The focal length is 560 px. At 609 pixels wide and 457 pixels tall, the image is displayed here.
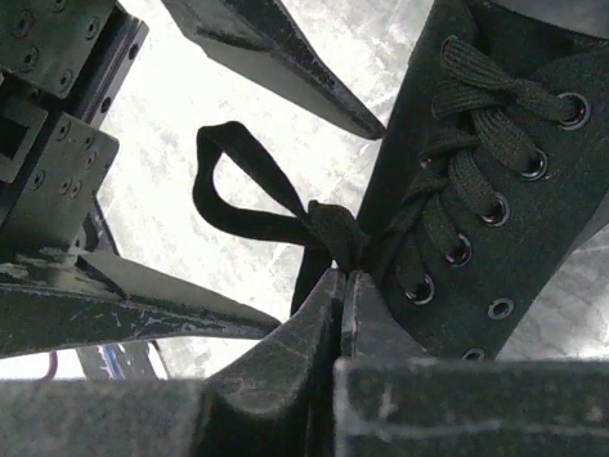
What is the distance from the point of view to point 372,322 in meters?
0.105

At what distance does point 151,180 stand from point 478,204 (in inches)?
11.33

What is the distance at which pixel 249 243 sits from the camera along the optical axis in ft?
1.048

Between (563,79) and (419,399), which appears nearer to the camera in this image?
(419,399)

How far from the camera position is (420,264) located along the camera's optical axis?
164mm

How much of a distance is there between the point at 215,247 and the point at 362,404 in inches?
12.44

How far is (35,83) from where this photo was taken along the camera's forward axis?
0.138m

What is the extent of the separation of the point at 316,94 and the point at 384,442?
15.1 centimetres

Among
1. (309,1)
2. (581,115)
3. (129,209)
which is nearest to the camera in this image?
(581,115)

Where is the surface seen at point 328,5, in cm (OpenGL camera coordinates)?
(1.2, 10.3, -25.6)

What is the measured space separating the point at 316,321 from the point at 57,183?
10.0cm

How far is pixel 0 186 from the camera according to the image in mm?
160

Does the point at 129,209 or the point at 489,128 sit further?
the point at 129,209

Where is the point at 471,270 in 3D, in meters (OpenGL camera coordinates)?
(0.048, -0.012, -0.155)

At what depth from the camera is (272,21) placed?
152 millimetres

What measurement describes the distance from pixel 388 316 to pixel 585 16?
9.2 cm

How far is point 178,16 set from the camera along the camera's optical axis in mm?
169

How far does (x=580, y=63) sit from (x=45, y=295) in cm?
14.1

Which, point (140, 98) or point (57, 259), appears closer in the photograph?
point (57, 259)

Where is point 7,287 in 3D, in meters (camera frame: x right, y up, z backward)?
(-0.064, -0.013, -0.129)

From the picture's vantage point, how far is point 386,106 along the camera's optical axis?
0.237 metres

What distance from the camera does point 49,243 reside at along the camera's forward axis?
0.182 metres

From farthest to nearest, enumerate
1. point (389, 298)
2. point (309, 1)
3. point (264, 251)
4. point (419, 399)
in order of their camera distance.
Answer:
point (264, 251) > point (309, 1) > point (389, 298) > point (419, 399)
